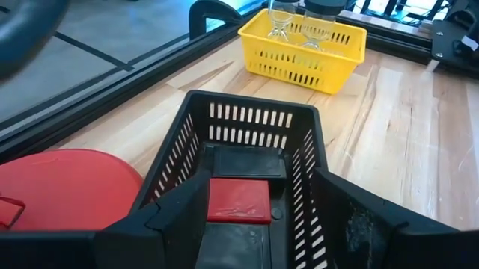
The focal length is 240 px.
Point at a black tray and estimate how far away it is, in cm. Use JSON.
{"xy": [254, 101], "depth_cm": 20.9}
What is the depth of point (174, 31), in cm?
248.1
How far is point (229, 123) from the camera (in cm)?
22.4
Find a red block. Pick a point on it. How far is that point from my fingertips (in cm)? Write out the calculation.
Where the fingertips would meet: at (263, 179), depth ≈ 11.0 cm
Red block: at (239, 201), depth ≈ 17.8 cm
Forward = object depth − fingertip depth = 17.8 − 11.0 = 6.8 cm
Right of the fingertips ≈ -1.2 cm
Down from the fingertips ≈ 2.8 cm
Straight-line distance = √(forward² + right² + down²) = √(6.8² + (-1.2)² + 2.8²) = 7.5 cm
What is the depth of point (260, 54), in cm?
31.6
